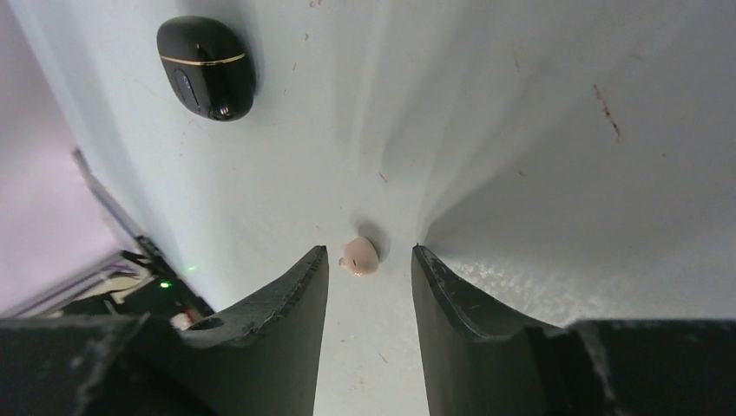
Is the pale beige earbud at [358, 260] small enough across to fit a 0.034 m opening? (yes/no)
yes
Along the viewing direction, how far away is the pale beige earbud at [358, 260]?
17.5 cm
